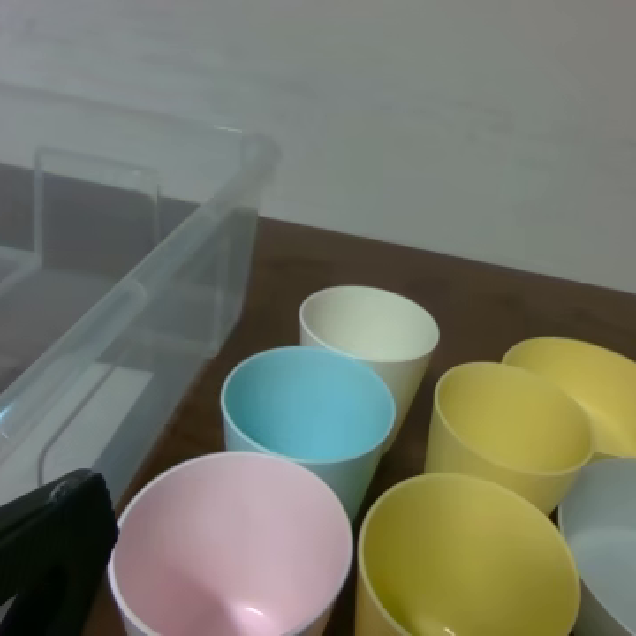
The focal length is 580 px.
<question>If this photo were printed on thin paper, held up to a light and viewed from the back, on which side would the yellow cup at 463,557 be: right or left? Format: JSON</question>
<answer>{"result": "left"}</answer>
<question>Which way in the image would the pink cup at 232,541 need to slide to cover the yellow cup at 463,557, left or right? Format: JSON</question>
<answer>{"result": "right"}</answer>
